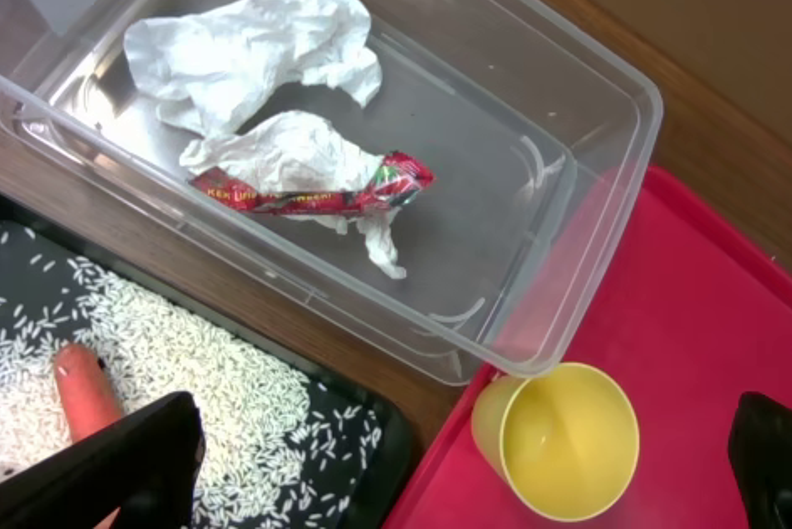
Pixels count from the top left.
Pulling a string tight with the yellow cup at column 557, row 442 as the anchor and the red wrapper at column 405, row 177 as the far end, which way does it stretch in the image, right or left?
left
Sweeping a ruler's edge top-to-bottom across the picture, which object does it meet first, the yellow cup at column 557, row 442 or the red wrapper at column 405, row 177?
the red wrapper
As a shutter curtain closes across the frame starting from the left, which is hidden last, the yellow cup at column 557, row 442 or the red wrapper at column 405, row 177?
the yellow cup
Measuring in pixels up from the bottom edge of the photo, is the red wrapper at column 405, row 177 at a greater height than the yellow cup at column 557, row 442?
yes
